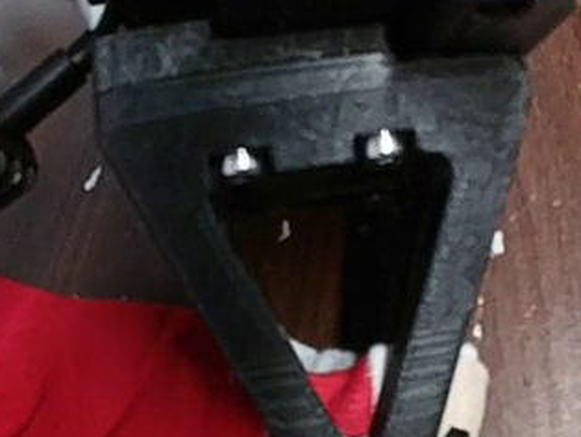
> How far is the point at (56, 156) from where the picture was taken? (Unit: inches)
7.6 in
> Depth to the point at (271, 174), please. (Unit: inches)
3.4 in
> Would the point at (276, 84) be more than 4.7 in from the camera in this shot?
No
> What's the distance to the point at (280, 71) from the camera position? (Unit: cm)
8.4 cm
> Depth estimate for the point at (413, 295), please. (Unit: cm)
9.5 cm
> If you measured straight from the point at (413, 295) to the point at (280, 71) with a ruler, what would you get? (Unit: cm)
4.0 cm
